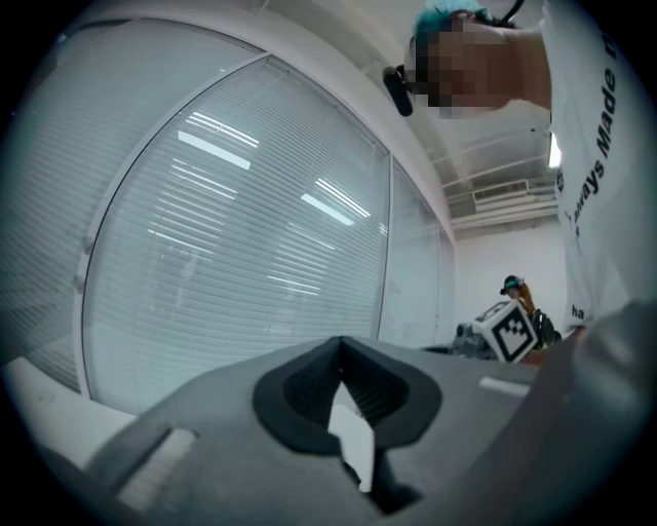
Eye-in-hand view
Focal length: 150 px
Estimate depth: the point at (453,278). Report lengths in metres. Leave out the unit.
2.51
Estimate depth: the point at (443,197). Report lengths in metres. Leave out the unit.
2.88
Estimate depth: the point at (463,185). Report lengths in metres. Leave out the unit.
2.68
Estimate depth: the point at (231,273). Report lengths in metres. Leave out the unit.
0.49
